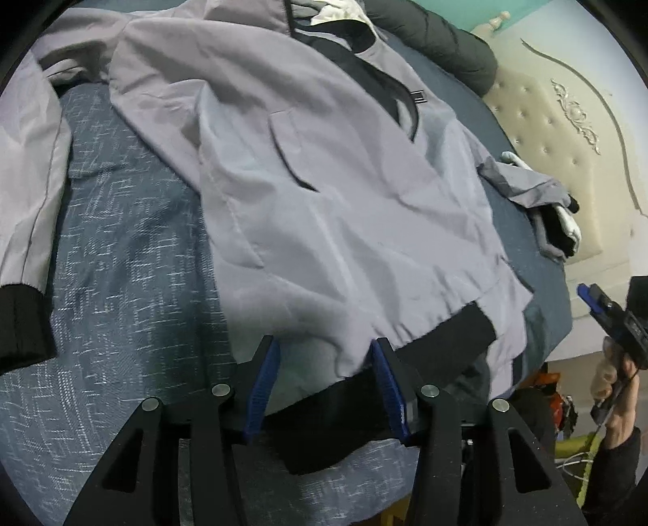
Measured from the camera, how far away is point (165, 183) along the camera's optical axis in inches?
5.35

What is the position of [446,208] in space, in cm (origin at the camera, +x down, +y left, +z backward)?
(-5.7, -10.5, -19.3)

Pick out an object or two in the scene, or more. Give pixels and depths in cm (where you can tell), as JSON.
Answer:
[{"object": "cream tufted headboard", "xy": [546, 121]}, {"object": "grey jacket", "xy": [324, 182], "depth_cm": 16.8}]

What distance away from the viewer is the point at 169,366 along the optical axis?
0.346ft

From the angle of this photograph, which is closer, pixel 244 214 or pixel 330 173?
pixel 244 214

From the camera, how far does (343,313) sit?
0.404 feet

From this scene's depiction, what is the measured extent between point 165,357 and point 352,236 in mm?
128

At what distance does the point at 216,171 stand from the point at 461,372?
0.645 feet

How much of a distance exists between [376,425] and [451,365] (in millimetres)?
62

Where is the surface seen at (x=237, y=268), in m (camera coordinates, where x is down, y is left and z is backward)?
(-0.003, 0.047, -0.128)

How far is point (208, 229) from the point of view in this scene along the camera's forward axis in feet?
0.426

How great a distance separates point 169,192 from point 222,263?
68mm

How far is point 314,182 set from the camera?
0.164 metres

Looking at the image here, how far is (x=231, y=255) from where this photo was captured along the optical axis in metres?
0.129

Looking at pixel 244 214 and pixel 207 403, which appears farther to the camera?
pixel 244 214

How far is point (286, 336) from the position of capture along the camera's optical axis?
0.122m

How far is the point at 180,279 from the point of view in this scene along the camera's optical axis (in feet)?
0.411

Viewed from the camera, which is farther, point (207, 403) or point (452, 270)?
point (452, 270)
